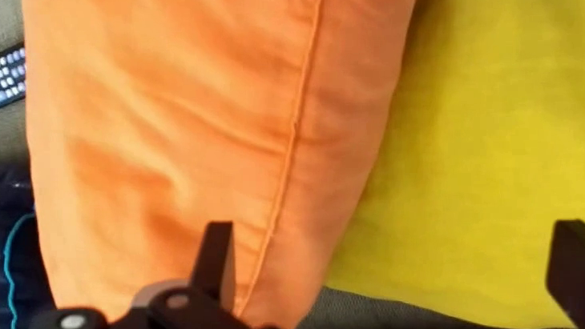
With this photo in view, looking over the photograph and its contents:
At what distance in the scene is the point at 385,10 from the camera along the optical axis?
234mm

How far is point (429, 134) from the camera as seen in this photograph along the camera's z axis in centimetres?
30.6

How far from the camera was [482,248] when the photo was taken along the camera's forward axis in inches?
12.67

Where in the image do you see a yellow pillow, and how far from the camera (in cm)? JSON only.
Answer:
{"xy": [554, 98], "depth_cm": 27.9}

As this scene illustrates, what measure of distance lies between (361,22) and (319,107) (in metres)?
0.04

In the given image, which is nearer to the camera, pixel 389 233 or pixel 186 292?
pixel 186 292

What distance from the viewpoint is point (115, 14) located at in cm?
26.1

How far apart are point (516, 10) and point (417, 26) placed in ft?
0.15

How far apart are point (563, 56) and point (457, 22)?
51 millimetres

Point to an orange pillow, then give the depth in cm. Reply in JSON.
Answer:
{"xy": [184, 74], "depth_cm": 24.5}

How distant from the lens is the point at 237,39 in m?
0.23

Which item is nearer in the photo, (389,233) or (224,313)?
(224,313)

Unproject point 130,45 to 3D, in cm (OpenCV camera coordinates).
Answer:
(-7.2, -5.3, 25.8)

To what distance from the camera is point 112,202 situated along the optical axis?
278 mm

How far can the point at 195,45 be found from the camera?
0.24 metres

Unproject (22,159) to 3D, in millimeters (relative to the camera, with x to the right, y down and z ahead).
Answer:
(-286, -5, 619)

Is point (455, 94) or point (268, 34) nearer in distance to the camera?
point (268, 34)

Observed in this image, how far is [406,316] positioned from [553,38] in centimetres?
26.8

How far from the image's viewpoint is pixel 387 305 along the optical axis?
0.48 meters
